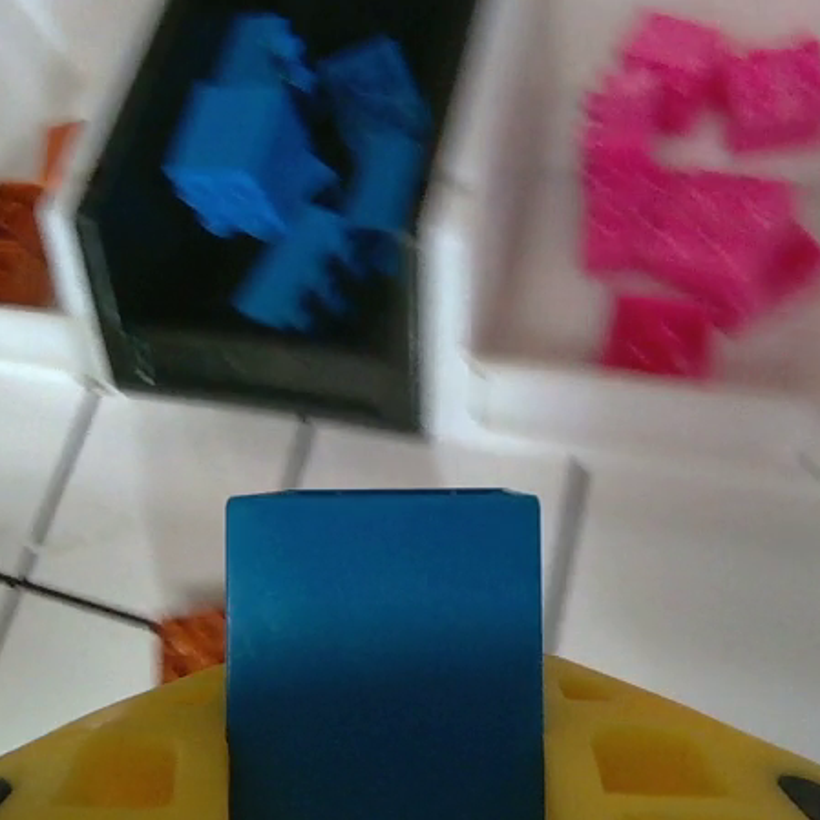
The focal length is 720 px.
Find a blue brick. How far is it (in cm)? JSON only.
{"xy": [293, 269], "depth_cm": 25.6}
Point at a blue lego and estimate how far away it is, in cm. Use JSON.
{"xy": [388, 638], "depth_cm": 6.7}
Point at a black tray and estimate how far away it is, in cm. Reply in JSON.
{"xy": [163, 278], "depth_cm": 26.5}
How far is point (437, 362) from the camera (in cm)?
20.9
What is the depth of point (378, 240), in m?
0.27
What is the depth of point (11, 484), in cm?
30.0
